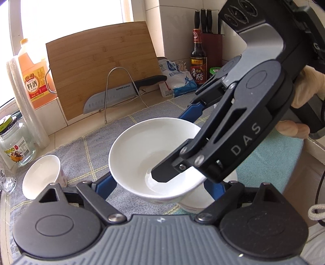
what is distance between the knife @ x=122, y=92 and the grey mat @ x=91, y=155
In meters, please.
approx. 0.214 m
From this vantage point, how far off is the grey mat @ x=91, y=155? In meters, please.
approx. 0.331 m
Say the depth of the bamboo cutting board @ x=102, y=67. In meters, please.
approx. 0.394 m
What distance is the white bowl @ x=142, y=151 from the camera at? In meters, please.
approx. 0.188 m
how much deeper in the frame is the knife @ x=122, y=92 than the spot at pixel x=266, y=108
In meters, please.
approx. 0.377 m
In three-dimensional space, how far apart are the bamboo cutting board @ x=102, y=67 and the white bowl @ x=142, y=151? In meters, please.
approx. 0.341 m
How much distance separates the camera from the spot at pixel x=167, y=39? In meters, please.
approx. 0.517 m
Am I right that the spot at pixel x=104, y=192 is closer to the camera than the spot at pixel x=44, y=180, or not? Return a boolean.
true
